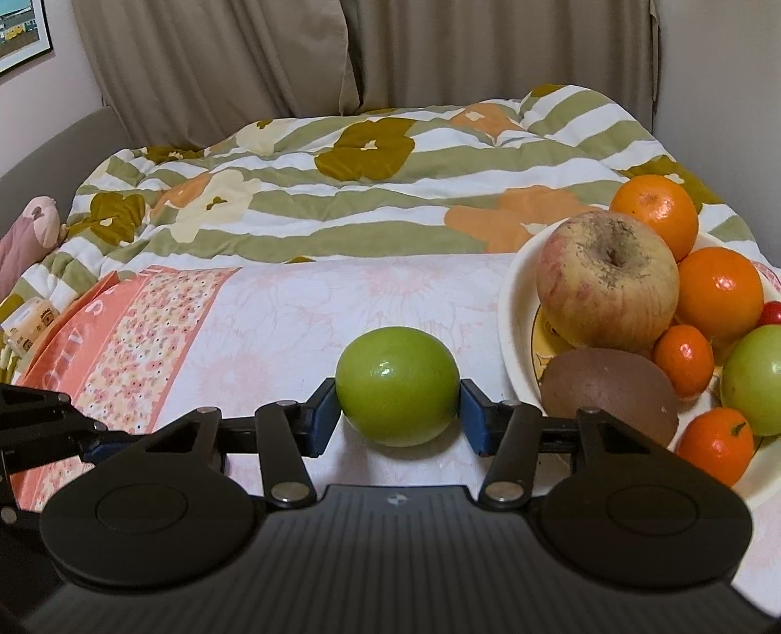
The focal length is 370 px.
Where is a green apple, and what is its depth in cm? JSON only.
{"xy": [397, 377], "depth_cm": 12.2}
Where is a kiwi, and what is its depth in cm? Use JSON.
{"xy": [616, 382], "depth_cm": 11.9}
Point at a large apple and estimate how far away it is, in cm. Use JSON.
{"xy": [608, 283], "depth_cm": 13.0}
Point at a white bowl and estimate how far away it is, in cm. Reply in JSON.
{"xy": [519, 302], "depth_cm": 17.6}
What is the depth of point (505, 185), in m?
0.627
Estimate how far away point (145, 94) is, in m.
1.059
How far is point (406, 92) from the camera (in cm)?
108.0
